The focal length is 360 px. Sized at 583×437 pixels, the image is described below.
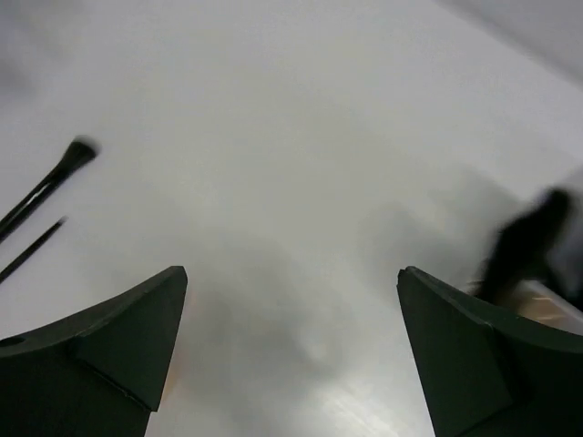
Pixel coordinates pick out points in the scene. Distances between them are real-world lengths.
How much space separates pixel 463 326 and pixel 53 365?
0.094 m

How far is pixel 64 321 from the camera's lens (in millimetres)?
90

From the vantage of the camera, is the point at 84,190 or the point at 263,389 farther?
the point at 84,190

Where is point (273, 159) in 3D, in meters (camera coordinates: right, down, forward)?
(-0.023, -0.060, 0.341)

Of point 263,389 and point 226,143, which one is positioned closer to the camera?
point 263,389

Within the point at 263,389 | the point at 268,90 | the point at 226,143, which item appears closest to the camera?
the point at 263,389

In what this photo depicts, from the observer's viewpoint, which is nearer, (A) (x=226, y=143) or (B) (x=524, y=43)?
(A) (x=226, y=143)

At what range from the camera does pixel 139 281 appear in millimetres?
298

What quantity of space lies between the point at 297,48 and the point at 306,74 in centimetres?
3.6

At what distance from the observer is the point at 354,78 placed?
0.377m

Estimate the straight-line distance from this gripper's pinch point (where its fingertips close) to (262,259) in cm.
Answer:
16.3

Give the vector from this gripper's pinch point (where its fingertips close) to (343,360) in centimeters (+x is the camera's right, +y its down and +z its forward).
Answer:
(3.9, 8.8, 13.6)

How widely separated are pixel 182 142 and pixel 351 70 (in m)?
0.191

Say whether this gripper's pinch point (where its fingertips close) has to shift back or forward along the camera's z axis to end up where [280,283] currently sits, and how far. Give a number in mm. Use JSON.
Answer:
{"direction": "forward", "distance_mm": 154}

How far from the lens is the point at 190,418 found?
0.266m

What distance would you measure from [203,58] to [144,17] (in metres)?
0.090

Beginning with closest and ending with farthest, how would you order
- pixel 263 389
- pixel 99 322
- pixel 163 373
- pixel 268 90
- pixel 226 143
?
pixel 99 322 → pixel 163 373 → pixel 263 389 → pixel 226 143 → pixel 268 90

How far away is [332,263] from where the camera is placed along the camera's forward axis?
310 millimetres

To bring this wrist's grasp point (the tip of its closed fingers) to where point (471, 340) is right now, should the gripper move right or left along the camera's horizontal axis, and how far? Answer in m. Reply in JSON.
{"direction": "right", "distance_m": 0.046}

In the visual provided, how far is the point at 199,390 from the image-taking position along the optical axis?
273 millimetres

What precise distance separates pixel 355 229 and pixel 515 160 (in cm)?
18.0

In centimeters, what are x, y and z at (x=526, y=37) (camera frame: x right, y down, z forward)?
(24.6, -20.0, 38.2)

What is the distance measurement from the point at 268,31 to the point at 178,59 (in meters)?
0.103

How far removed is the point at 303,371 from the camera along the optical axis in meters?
0.280

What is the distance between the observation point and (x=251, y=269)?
306mm

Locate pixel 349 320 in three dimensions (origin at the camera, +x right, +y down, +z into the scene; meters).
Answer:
(0.042, 0.081, 0.295)

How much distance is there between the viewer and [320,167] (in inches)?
13.40
